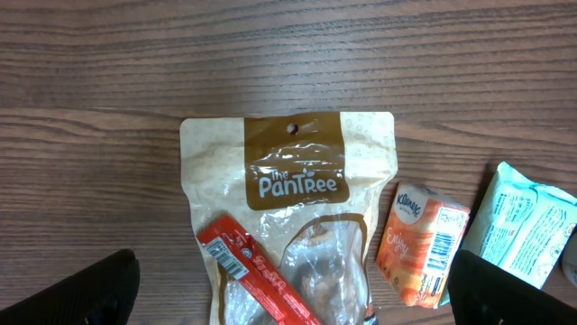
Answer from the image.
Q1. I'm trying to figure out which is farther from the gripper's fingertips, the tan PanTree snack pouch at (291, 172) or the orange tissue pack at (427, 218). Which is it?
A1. orange tissue pack

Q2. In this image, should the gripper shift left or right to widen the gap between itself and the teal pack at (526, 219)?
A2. left

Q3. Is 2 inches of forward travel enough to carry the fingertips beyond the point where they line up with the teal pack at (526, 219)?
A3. No.

